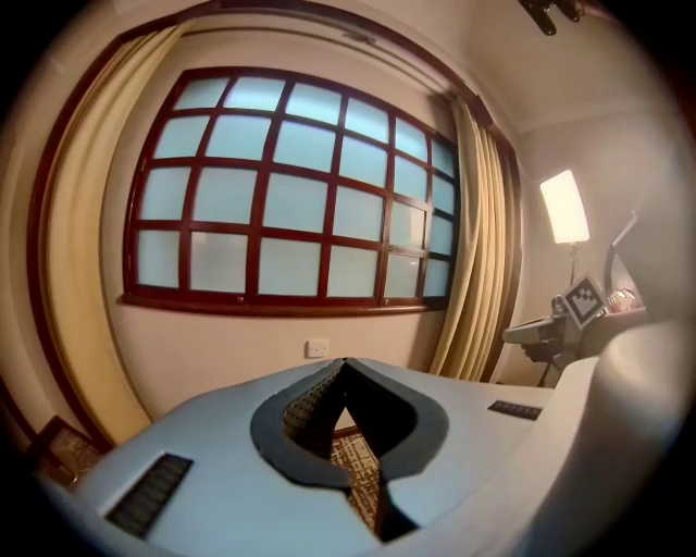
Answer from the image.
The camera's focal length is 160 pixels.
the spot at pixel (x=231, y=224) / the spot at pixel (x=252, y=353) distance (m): 0.514
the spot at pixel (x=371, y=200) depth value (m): 0.700
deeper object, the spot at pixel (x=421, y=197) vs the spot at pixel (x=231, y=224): spot at pixel (x=421, y=197)
